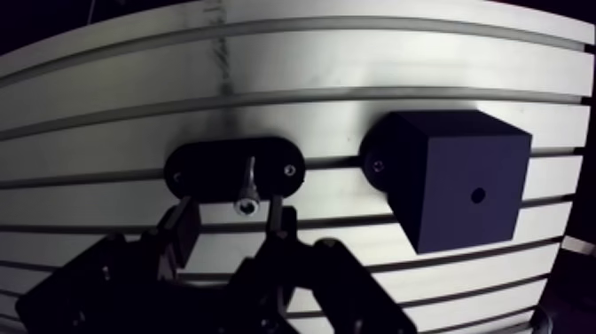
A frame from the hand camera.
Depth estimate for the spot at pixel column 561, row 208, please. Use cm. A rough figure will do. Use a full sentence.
The spot at pixel column 561, row 208 appears at a camera distance of 27 cm.

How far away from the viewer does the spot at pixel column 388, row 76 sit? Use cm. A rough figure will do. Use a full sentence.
Relative to the camera, the spot at pixel column 388, row 76 sits at a depth of 23 cm.

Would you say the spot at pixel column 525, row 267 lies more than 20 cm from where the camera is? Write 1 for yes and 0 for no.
1

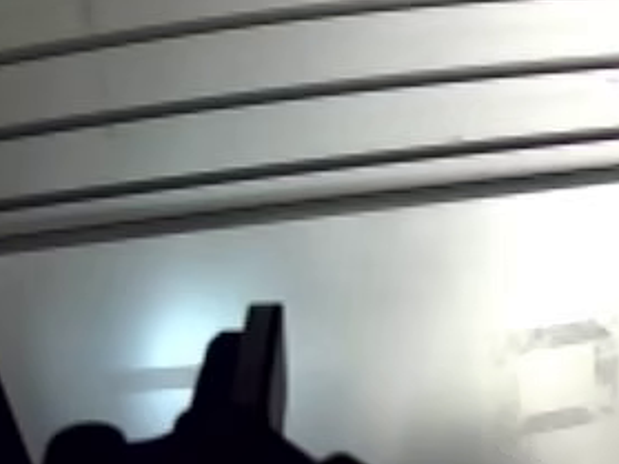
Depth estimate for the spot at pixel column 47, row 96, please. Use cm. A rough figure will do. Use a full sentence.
The spot at pixel column 47, row 96 appears at a camera distance of 52 cm.

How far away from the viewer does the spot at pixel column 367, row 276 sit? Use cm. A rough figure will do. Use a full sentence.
Relative to the camera, the spot at pixel column 367, row 276 sits at a depth of 57 cm.

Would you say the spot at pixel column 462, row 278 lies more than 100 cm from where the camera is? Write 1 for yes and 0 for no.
0

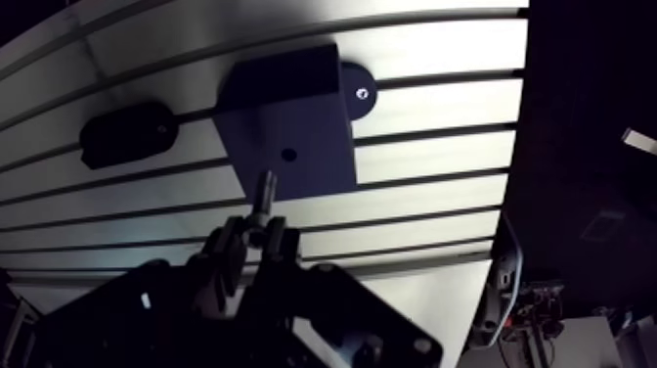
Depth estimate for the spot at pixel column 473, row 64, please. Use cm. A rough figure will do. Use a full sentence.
The spot at pixel column 473, row 64 appears at a camera distance of 25 cm.

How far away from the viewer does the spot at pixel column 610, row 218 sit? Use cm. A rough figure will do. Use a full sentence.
Relative to the camera, the spot at pixel column 610, row 218 sits at a depth of 180 cm.

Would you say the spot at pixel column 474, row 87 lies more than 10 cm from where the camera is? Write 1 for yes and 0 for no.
1

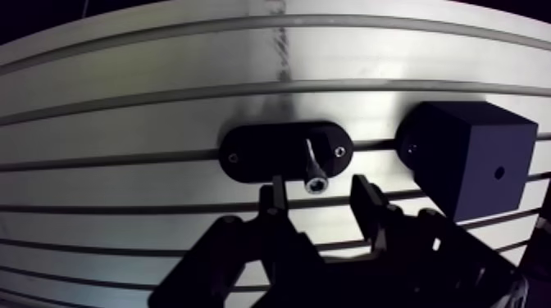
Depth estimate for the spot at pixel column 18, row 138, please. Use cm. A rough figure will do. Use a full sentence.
The spot at pixel column 18, row 138 appears at a camera distance of 24 cm.

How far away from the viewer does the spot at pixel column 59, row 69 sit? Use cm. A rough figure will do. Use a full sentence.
Relative to the camera, the spot at pixel column 59, row 69 sits at a depth of 22 cm.

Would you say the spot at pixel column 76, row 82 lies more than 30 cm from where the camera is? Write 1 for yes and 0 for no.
0

